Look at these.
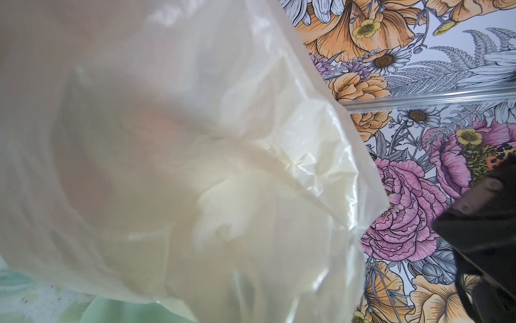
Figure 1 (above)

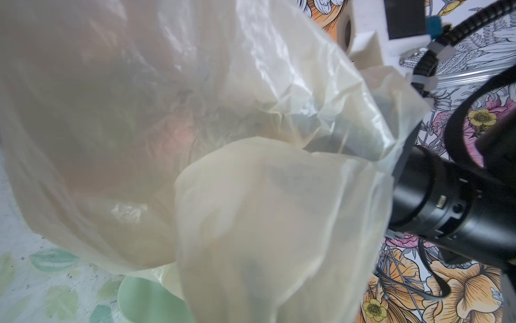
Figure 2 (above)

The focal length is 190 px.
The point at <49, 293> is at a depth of 0.174 m.
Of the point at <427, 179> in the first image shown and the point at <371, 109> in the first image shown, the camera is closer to the point at <427, 179> in the first image shown.
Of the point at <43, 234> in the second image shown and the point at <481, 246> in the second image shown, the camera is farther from the point at <43, 234> in the second image shown.
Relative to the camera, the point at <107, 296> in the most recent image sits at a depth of 0.214 m.
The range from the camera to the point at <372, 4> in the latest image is 0.124 m.
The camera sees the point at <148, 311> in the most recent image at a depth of 0.197 m.
